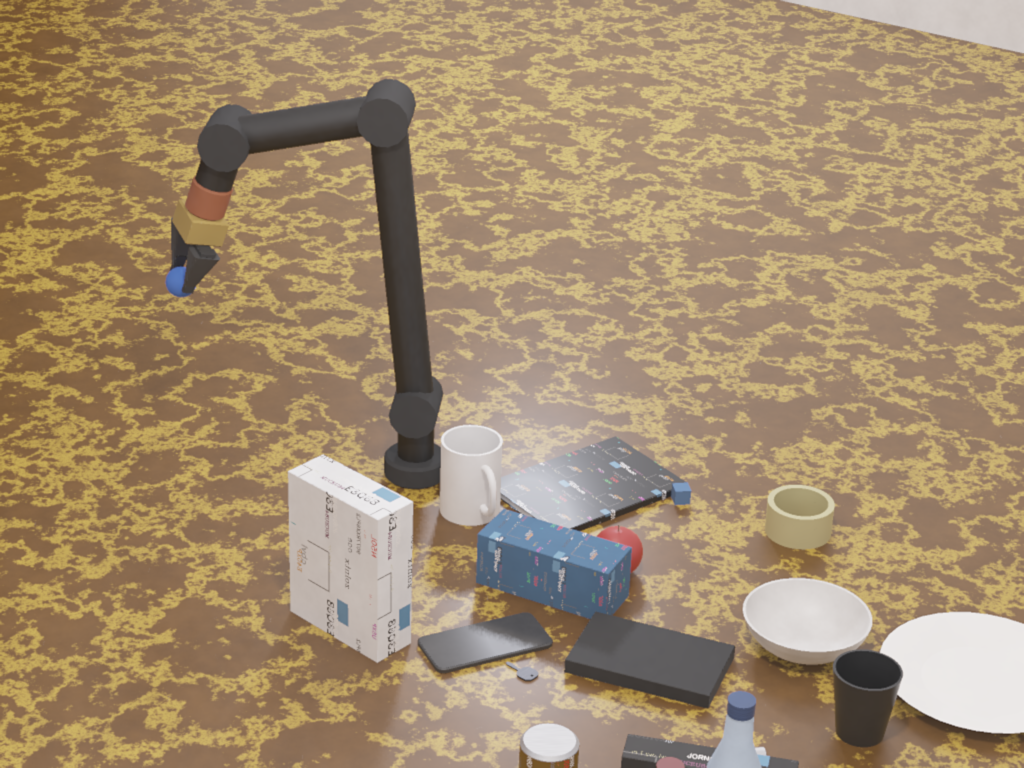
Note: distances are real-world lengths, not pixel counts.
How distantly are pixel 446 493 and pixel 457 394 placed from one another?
0.365 m

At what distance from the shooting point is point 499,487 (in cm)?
300.7

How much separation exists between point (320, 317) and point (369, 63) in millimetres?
1212

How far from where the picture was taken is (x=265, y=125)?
2.864m

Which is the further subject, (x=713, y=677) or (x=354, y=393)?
(x=354, y=393)

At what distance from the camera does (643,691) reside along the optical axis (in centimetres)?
267.3

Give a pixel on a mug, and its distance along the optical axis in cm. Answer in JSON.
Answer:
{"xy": [470, 475], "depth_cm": 296.4}

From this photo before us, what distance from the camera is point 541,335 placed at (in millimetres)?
3520

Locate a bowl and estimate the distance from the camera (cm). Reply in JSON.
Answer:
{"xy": [806, 619], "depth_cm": 281.3}

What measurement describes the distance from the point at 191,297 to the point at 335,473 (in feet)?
3.230

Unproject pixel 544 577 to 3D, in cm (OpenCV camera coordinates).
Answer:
(4.2, 25.2, 281.7)

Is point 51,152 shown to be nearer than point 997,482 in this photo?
No

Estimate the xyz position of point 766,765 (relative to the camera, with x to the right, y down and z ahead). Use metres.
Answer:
(0.293, 0.439, 2.490)

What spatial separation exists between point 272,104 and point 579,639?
6.436ft

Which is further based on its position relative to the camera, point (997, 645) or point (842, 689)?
point (997, 645)

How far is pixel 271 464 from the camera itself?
3.130 m

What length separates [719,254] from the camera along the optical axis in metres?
3.821

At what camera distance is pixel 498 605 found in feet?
9.290

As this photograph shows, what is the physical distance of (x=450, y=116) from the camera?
436.2 centimetres
